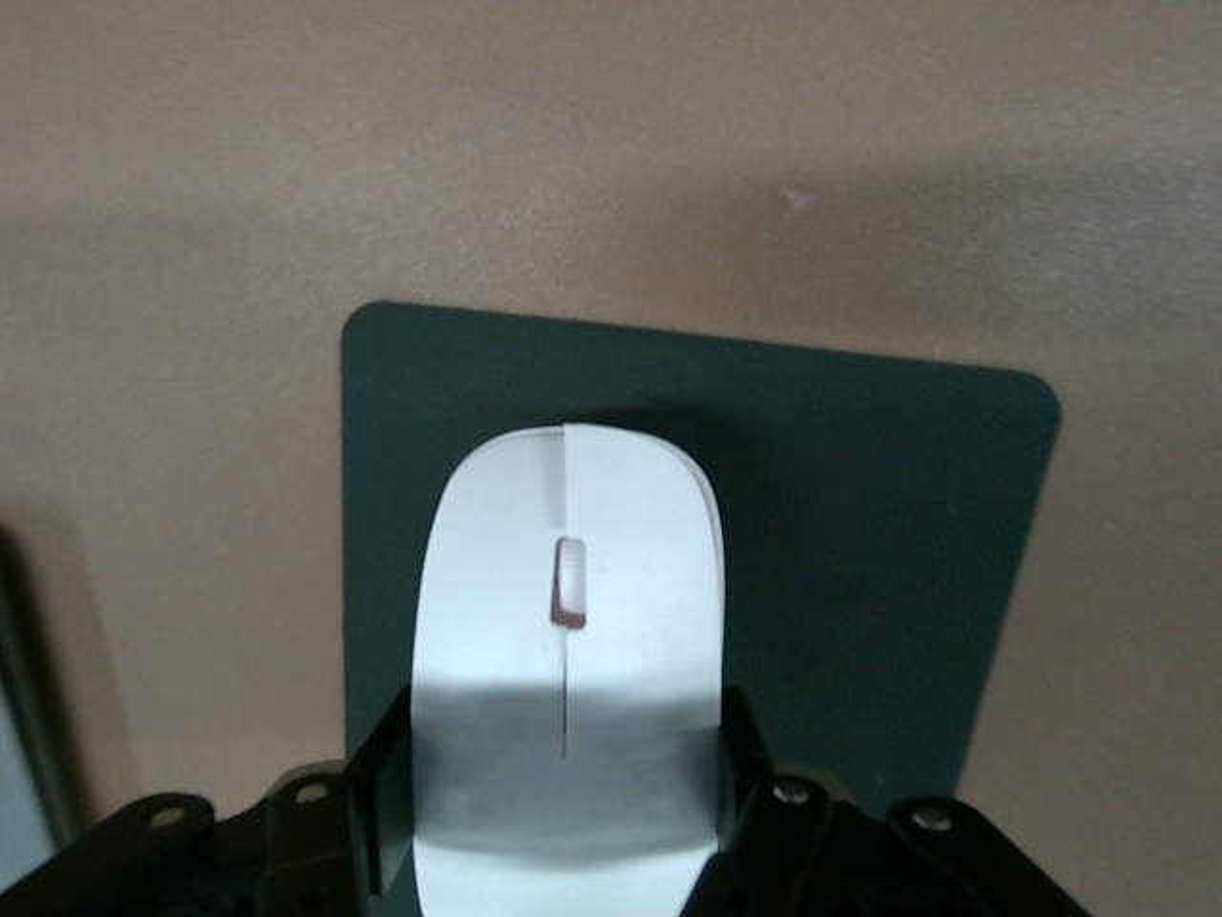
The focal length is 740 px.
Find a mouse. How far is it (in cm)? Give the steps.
Location: (566, 650)
Opposite edges: (411, 670), (720, 670)
Size in pixels = 720 - 411 = 309 px
Actual size ≈ 5.4 cm
Depth = focal length · actual size / size in pixels = 740 · 5.4 / 309 = 12.9 cm
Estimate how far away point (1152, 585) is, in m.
0.17
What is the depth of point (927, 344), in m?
0.16
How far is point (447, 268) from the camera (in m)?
0.17
